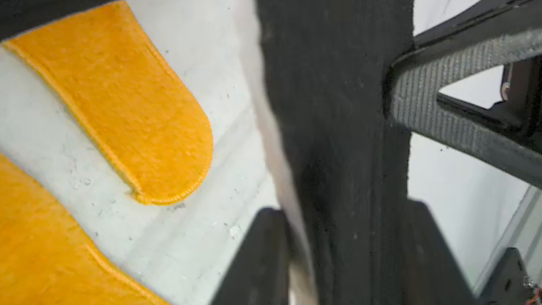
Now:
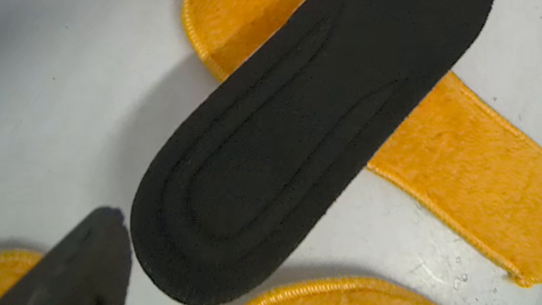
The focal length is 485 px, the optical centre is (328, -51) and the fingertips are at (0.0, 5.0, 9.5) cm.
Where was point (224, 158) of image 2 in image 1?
out of view
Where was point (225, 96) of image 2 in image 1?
out of view
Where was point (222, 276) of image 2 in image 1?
out of view
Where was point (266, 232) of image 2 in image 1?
out of view
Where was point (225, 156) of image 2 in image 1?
out of view
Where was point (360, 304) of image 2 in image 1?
out of view
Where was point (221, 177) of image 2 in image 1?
out of view
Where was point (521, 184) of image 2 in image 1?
[166, 116]
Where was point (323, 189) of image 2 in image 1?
out of view
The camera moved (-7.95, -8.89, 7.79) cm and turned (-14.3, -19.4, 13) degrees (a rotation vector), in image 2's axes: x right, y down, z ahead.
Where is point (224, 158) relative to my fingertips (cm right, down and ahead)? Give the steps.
Match in image 1: out of view, so can't triangulate
Depth ≈ 19.5 cm
Right of the camera ≈ -4.2 cm
Down from the camera ≈ 7.9 cm
Offset = (right, down, depth) − fingertips = (-4.2, 7.9, 19.5) − (0.0, 5.0, 9.5) = (-4.2, 2.9, 10.0) cm
Between the fingers? no
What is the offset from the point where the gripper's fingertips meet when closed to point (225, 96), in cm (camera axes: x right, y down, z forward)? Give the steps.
Match in image 1: out of view, so can't triangulate
Depth ≈ 19.9 cm
Right of the camera ≈ -4.3 cm
Down from the camera ≈ 5.7 cm
Offset = (right, down, depth) − fingertips = (-4.3, 5.7, 19.9) − (0.0, 5.0, 9.5) = (-4.3, 0.7, 10.4) cm
Between the fingers? no
